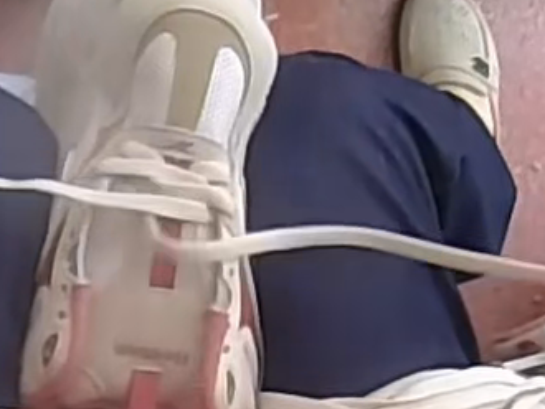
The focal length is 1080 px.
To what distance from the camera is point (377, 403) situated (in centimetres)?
45.0

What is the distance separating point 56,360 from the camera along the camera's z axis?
1.394 feet

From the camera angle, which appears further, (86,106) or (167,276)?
(86,106)

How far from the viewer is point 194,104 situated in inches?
17.58

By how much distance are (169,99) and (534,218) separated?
0.574 metres

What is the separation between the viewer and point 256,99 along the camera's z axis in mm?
483

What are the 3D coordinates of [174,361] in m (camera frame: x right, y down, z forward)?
(-0.040, 0.064, 0.437)

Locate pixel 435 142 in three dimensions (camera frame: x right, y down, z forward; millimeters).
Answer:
(81, -31, 535)

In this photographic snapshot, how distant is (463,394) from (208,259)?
0.428ft

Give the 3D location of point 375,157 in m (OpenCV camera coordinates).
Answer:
(0.048, -0.022, 0.498)

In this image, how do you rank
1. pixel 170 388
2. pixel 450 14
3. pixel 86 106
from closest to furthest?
pixel 170 388, pixel 86 106, pixel 450 14

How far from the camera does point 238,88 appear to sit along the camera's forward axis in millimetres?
463

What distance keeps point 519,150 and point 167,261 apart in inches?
23.67

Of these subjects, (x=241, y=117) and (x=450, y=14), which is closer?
(x=241, y=117)

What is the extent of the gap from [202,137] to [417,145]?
0.408 feet

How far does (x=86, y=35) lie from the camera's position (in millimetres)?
497

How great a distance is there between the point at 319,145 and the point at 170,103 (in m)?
0.085

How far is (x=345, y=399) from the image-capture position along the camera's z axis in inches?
17.69

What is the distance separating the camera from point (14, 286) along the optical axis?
0.445 meters

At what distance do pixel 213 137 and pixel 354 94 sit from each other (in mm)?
94

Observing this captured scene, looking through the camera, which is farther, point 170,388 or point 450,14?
point 450,14

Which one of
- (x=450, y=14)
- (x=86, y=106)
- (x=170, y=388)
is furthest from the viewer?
(x=450, y=14)

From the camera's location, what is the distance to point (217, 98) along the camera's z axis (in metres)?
0.452
